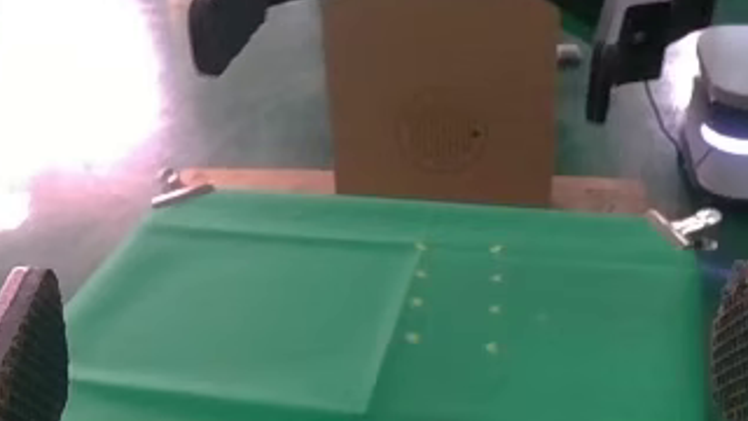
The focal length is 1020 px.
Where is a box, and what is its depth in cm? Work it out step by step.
Position in the image: (440, 50)
Edges: (327, 84), (556, 99)
Size in pixels = √((556 - 327)² + (99 - 84)²) = 229 px
Real size ≈ 36.1 cm
Distance = focal length × real size / size in pixels = 1020 × 36.1 / 229 = 160.8 cm
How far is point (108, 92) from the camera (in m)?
2.737
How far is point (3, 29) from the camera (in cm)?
313.6
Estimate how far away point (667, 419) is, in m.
0.796
